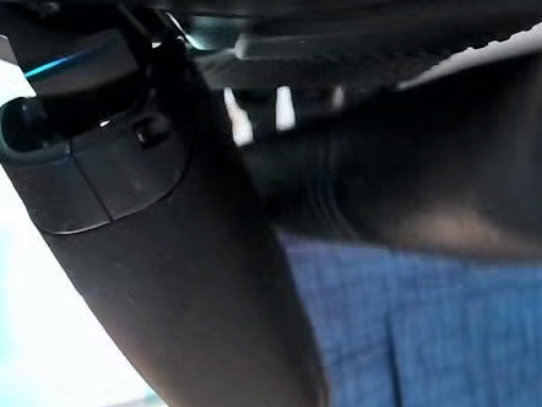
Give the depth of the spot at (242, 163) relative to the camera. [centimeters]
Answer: ~6.9 centimeters
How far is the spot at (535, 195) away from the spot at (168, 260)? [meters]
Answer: ~0.053 meters
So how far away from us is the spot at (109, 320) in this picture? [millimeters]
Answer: ~67 millimeters
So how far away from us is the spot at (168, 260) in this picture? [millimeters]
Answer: ~61 millimeters
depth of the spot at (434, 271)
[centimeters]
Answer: ~27.4 centimeters
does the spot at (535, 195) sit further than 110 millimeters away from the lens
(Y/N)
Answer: N
